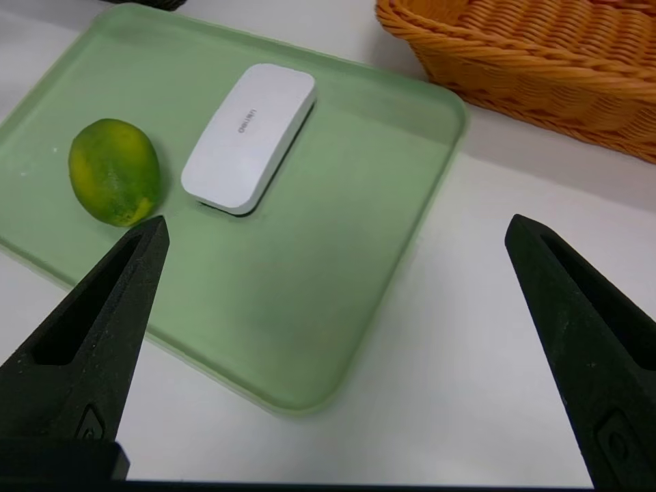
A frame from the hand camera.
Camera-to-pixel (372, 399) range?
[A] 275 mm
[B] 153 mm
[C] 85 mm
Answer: [A] 275 mm
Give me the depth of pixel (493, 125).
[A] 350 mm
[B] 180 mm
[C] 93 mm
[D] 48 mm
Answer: [A] 350 mm
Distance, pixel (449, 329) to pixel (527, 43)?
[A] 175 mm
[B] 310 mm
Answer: [A] 175 mm
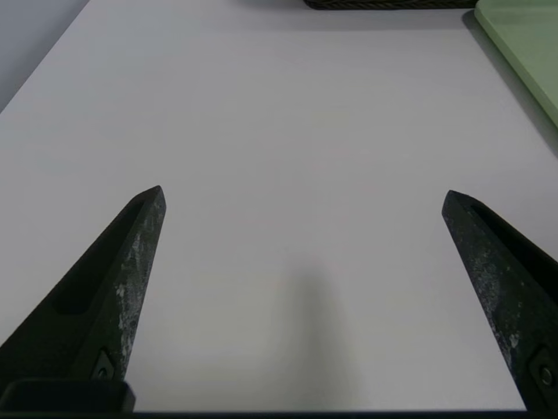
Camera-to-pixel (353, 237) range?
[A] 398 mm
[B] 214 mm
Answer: [B] 214 mm
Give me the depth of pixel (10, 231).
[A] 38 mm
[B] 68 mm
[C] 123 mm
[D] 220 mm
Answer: [D] 220 mm
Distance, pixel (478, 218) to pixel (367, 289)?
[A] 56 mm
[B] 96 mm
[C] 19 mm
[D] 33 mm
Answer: [B] 96 mm
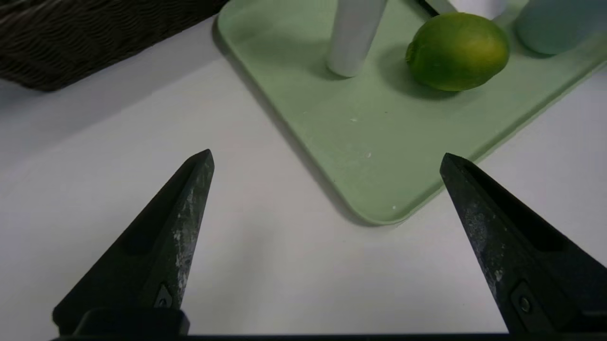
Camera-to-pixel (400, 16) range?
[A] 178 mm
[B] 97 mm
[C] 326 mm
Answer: [C] 326 mm
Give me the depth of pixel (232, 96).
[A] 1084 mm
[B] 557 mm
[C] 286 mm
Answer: [C] 286 mm
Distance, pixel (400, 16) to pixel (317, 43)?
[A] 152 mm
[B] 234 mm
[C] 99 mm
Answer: [C] 99 mm
